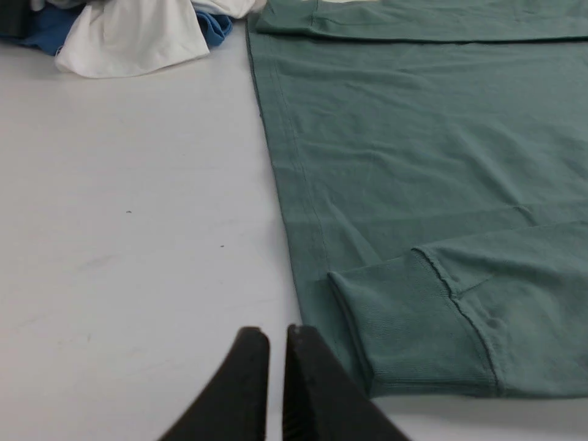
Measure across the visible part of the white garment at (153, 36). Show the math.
True size ≈ 12.6 cm
Endpoints: (66, 41), (201, 34)
Size in pixels = √((201 − 66)² + (41 − 34)²) = 135 px
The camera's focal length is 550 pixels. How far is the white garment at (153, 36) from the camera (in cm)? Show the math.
Depth = focal length × true size / size in pixels = 550 × 12.6 / 135 = 51.3 cm
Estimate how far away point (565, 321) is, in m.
0.282
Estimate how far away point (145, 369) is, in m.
0.267
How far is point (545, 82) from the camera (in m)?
0.496
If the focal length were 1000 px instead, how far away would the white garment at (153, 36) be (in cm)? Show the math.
Depth = focal length × true size / size in pixels = 1000 × 12.6 / 135 = 93.3 cm
